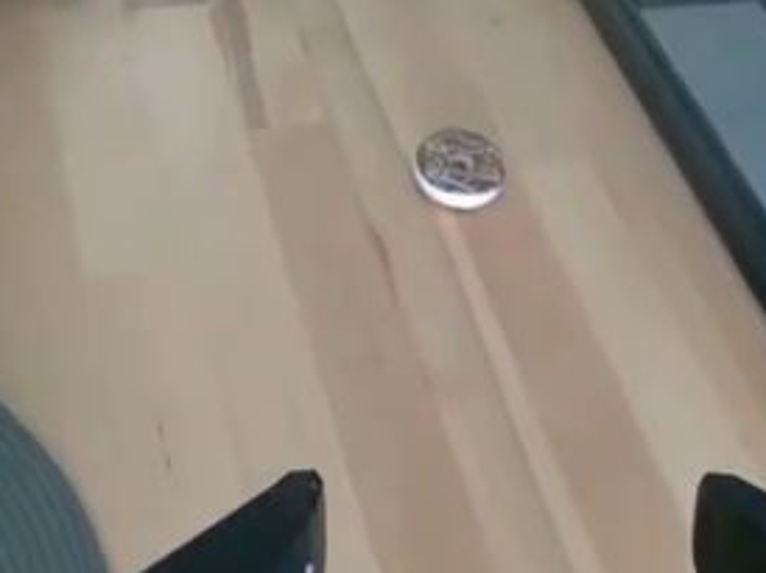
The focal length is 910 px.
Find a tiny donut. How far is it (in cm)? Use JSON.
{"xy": [457, 169], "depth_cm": 49.0}
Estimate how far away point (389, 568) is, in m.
0.376
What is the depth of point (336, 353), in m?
0.427
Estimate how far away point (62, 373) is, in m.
0.397
